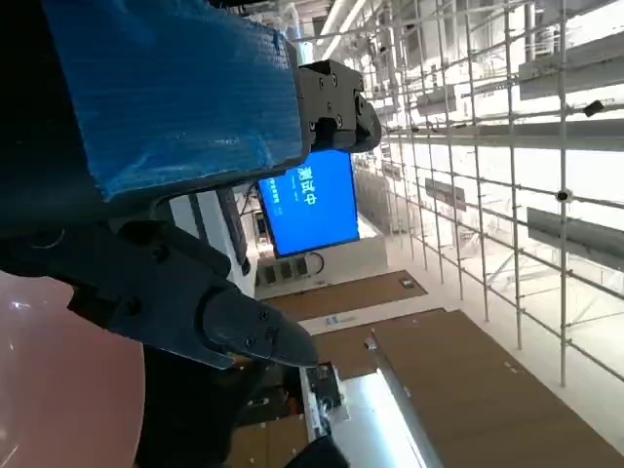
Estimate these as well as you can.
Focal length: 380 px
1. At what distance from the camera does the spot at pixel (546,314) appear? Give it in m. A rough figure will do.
~3.24 metres
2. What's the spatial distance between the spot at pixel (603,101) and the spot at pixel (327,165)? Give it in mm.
~2157 millimetres
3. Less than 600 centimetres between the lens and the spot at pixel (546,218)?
Yes
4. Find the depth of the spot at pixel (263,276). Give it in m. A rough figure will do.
~4.69 metres
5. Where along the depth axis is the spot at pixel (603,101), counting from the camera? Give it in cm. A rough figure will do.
~239 centimetres
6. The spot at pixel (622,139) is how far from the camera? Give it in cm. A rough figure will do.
~226 centimetres
